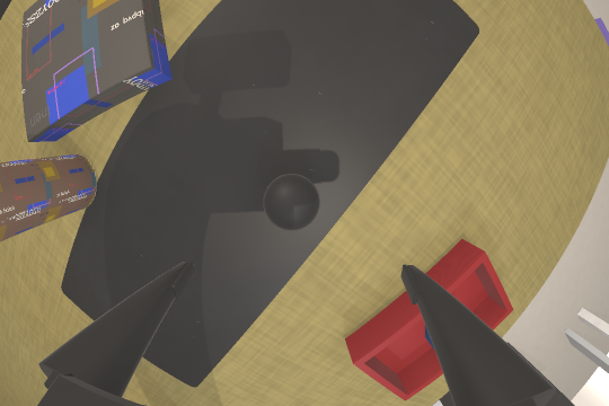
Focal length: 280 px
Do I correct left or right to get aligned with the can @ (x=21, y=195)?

Left

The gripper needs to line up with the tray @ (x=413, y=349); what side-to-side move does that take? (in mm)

118 mm to the right

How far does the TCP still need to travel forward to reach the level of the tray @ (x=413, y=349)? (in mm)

About 109 mm

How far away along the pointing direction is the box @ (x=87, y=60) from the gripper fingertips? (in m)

About 0.08 m

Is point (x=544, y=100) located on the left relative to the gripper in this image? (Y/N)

N

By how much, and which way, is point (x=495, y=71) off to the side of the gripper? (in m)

0.19 m to the right

